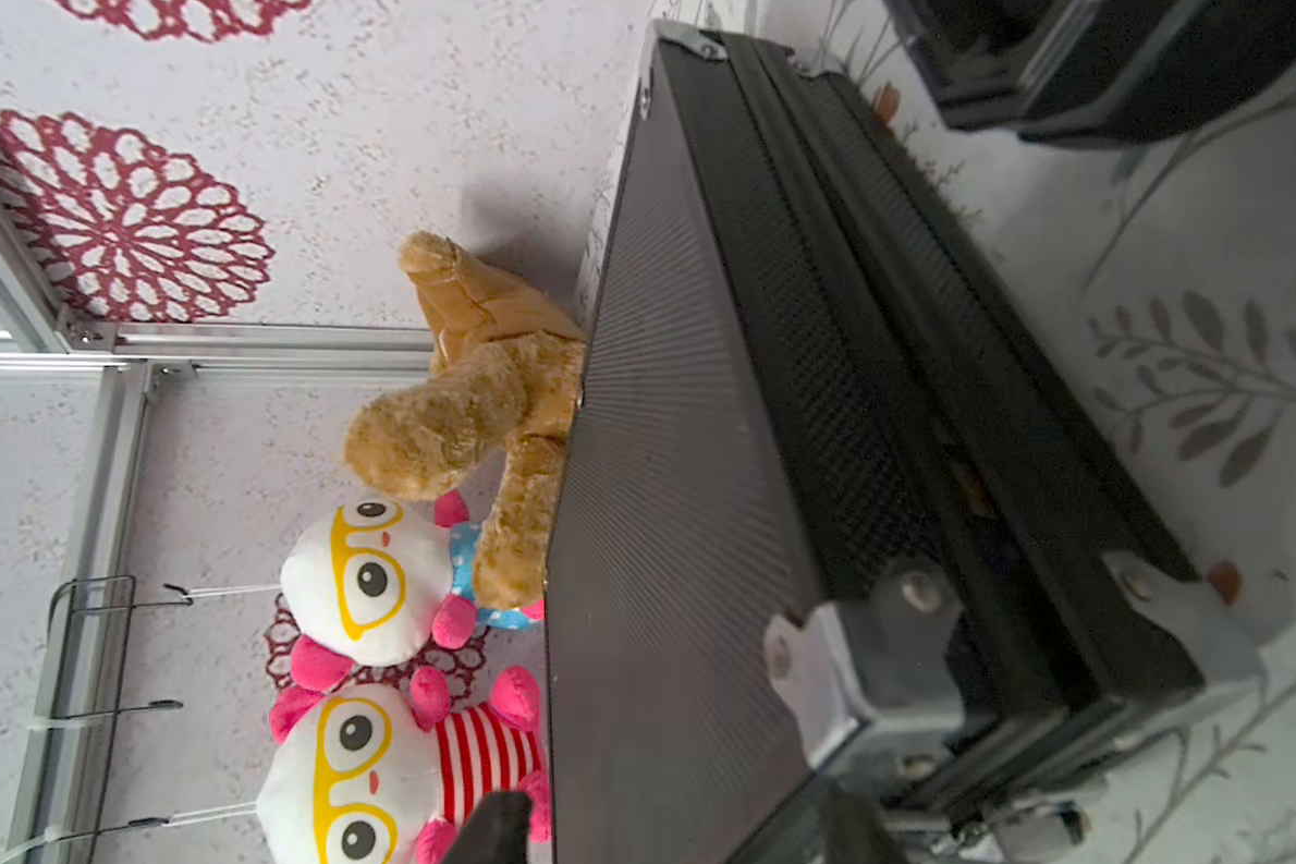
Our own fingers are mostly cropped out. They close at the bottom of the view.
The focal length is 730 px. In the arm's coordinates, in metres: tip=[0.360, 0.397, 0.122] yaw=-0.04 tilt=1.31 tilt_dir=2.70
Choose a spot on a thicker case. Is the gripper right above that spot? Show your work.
Thicker case: pixel (1107, 7)
Spot straight below the gripper: (966, 786)
Offset right in the image: about 0.010 m
Offset up in the image: about 0.100 m
Image right, in the arm's axes = (cos(yaw), sin(yaw)) = (cos(-0.04), sin(-0.04)) = (0.999, -0.040)
Image up, in the arm's axes = (-sin(yaw), cos(yaw)) = (0.040, 0.999)
Move = offset right * image right + offset up * image up = 0.010 * (0.999, -0.040) + 0.100 * (0.040, 0.999) = (0.014, 0.100) m
New position = tip + move = (0.360, 0.397) + (0.014, 0.100) = (0.374, 0.497) m
Length of the move = sqrt(0.014^2 + 0.100^2) = 0.101 m
Lined up (within 0.02 m)? 0.101 >= 0.02, so no
